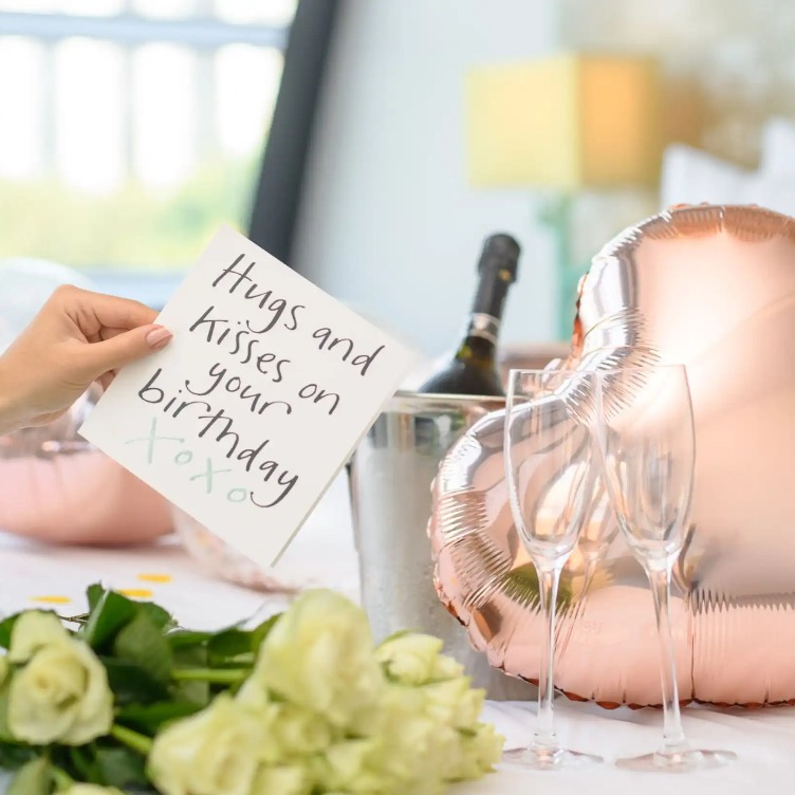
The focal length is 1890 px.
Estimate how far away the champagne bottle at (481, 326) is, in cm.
156.6
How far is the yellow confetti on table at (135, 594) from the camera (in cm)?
154.9
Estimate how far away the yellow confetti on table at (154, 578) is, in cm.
165.6
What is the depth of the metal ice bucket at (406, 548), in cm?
127.2
